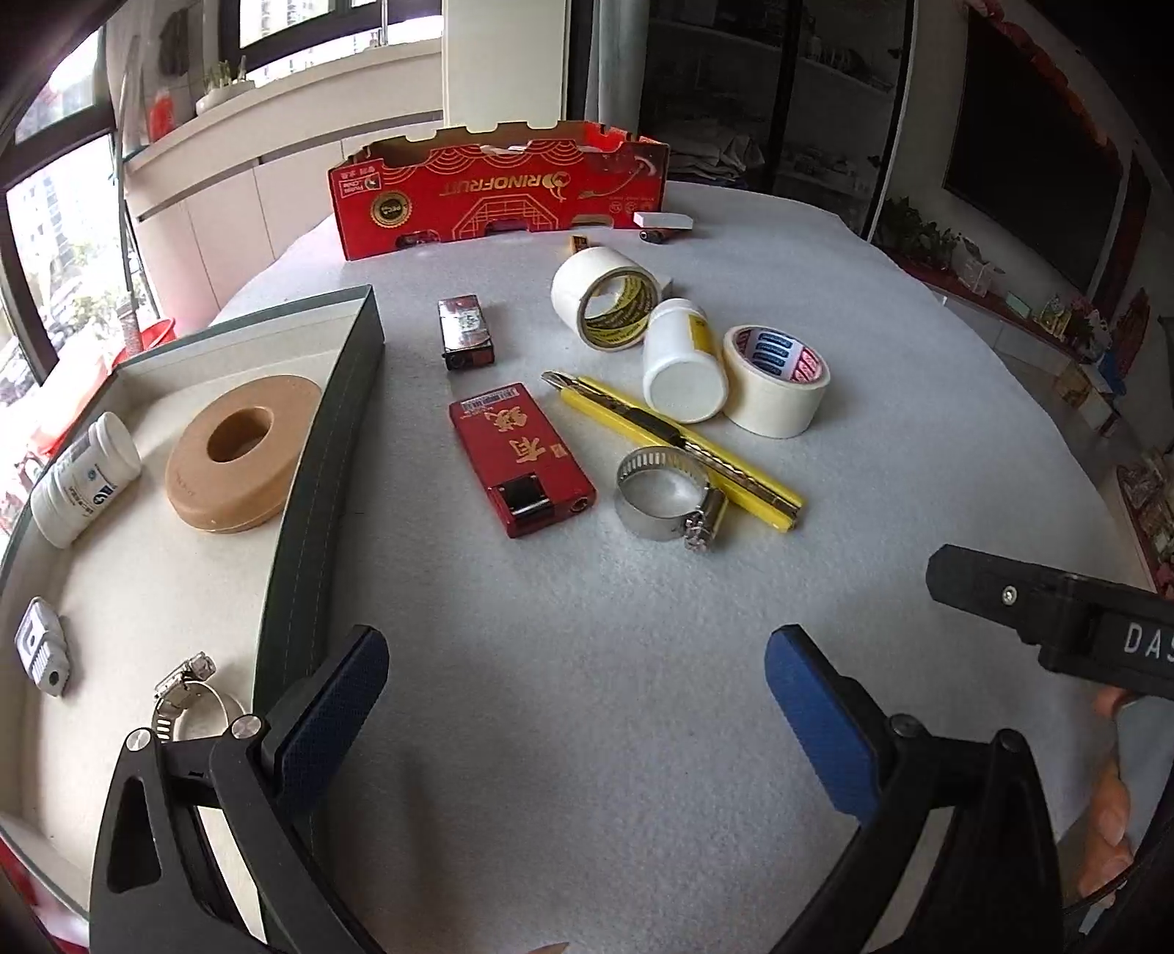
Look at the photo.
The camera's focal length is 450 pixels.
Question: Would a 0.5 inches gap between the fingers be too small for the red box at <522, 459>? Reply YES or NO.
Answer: YES.

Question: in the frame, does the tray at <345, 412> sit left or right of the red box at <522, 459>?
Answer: Left.

